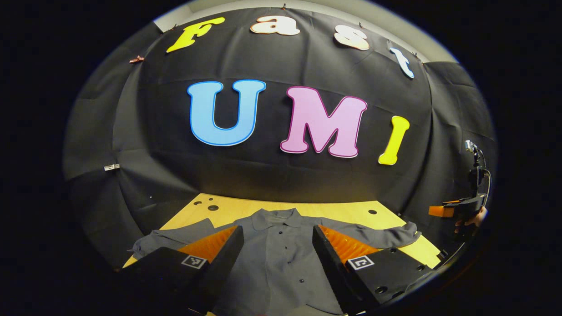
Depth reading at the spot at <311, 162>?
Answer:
62.5cm
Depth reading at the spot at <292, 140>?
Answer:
58.0cm
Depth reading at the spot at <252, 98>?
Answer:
52.0cm
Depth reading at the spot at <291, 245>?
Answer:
42.5cm
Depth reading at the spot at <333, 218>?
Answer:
59.5cm
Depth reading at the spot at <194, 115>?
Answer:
52.2cm
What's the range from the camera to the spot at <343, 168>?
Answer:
64.0cm
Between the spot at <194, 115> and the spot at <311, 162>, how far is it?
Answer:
55.9cm
